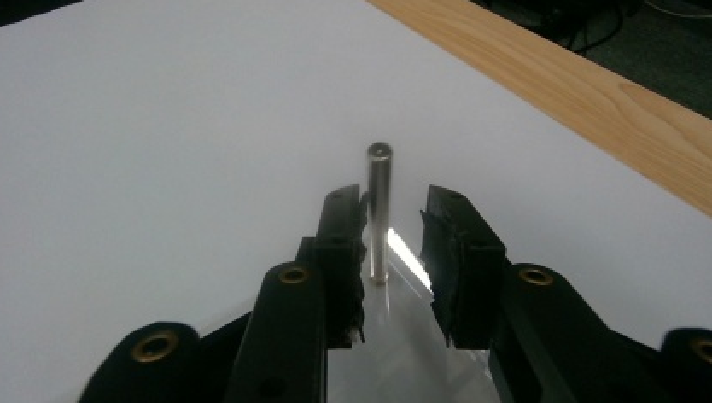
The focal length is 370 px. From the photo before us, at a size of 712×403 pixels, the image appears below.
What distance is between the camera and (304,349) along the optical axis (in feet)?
0.181

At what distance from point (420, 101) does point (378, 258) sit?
110 millimetres

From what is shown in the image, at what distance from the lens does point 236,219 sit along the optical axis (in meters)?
0.162

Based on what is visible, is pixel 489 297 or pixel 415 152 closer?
pixel 489 297

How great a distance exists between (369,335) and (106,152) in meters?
0.165

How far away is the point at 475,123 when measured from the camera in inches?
7.32

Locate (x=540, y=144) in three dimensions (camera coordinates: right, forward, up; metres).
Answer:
(0.087, 0.175, 0.027)

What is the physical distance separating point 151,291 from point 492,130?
0.550 feet

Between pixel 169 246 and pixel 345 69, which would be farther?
pixel 345 69

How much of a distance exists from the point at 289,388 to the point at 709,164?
0.775 feet

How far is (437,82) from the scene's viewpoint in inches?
8.13

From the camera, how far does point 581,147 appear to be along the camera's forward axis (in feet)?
0.565

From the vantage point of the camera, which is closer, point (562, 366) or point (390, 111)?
point (562, 366)

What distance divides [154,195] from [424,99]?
0.469 ft

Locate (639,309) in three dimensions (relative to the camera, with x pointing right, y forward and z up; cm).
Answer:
(9.9, 12.8, -3.8)

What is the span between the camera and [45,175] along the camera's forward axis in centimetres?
18.6

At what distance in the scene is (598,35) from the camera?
1.268 meters

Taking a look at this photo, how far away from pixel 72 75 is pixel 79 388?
0.657 feet

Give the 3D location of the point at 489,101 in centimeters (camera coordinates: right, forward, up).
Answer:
(7.0, 19.4, 5.3)

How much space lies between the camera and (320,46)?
234 millimetres

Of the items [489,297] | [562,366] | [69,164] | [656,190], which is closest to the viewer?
[562,366]

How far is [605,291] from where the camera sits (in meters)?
0.133

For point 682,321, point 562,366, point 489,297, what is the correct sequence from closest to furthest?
point 562,366 < point 489,297 < point 682,321
